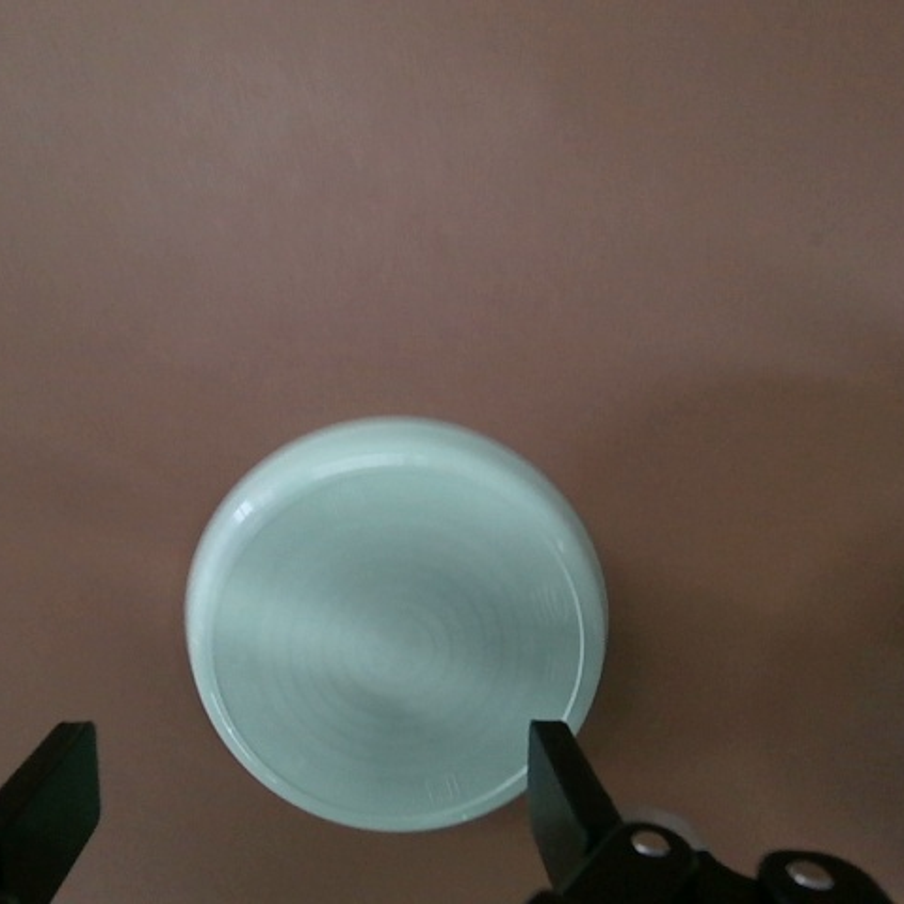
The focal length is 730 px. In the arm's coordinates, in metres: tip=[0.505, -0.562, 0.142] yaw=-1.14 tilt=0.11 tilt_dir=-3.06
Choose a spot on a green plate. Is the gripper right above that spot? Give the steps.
Green plate: at (396, 603)
Going straight down, the gripper lands at: (347, 537)
Gap right in the picture ~ 0.020 m
Gap up in the picture ~ -0.018 m
Picture right, in the arm's axes = (cos(yaw), sin(yaw)) = (cos(-1.14), sin(-1.14)) = (0.418, -0.909)
Picture up, in the arm's axes = (-sin(yaw), cos(yaw)) = (0.909, 0.418)
Move = gap right * picture right + gap up * picture up = 0.020 * (0.418, -0.909) + (-0.018) * (0.909, 0.418) = (-0.008, -0.026) m
New position = tip + move = (0.505, -0.562) + (-0.008, -0.026) = (0.497, -0.588) m
Length of the move = sqrt((-0.008)**2 + (-0.026)**2) = 0.027 m
Lined up (within 0.02 m)? 0.027 >= 0.02, so no
